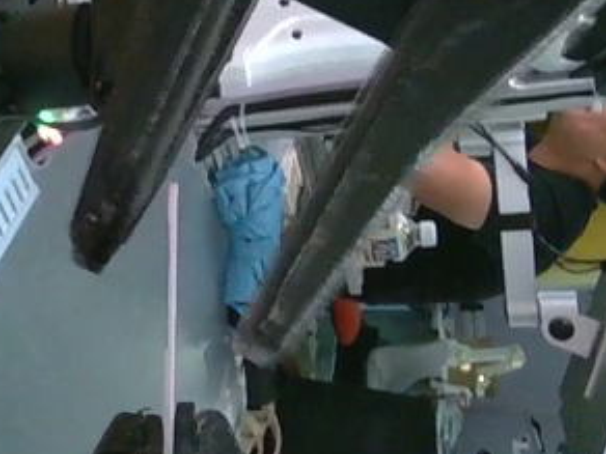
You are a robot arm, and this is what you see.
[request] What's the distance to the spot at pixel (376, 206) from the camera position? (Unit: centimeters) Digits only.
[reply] 11.5
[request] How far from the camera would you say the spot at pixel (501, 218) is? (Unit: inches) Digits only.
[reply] 34.0
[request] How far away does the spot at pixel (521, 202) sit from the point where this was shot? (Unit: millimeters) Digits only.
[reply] 858
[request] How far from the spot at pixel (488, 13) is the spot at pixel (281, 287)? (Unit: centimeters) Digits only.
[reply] 4.8
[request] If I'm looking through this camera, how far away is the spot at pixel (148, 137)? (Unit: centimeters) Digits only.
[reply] 10.7
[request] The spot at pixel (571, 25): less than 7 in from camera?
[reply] yes
